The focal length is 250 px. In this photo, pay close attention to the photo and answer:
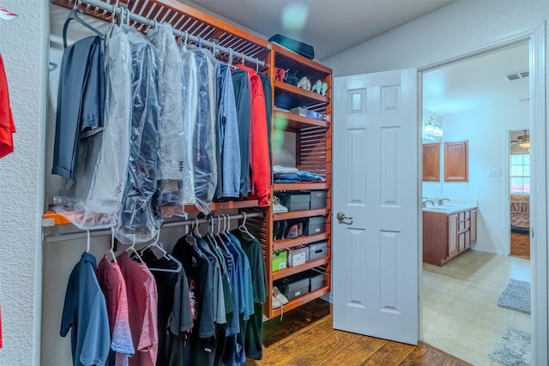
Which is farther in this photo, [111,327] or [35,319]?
[111,327]

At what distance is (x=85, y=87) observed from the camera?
3.29 feet

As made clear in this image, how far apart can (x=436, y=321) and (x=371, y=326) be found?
678 mm

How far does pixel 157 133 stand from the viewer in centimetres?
110

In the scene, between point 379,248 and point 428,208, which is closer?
point 379,248

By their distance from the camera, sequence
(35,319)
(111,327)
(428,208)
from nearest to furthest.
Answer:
1. (35,319)
2. (111,327)
3. (428,208)

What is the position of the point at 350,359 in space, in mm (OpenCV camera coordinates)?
(519, 1207, 1723)

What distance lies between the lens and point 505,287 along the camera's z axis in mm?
2934

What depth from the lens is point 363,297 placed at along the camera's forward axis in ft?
6.75

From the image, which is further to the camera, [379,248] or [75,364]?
[379,248]

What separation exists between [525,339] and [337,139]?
2.13 metres

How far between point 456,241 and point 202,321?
4.11 metres

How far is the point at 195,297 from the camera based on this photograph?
4.37 ft

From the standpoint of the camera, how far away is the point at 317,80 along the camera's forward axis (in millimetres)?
2293

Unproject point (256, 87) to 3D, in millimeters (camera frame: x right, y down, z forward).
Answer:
(-106, -573, 1517)

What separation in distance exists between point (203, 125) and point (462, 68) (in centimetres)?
299

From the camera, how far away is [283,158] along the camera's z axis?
239 cm

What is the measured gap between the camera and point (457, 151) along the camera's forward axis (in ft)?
15.3

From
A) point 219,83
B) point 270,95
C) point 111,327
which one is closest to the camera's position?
point 111,327

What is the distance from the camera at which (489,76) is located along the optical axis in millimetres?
2988

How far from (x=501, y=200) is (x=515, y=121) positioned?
129cm

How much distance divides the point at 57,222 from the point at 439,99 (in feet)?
15.2

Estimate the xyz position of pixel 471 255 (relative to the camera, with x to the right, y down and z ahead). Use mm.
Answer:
(3258, 1207, 4172)
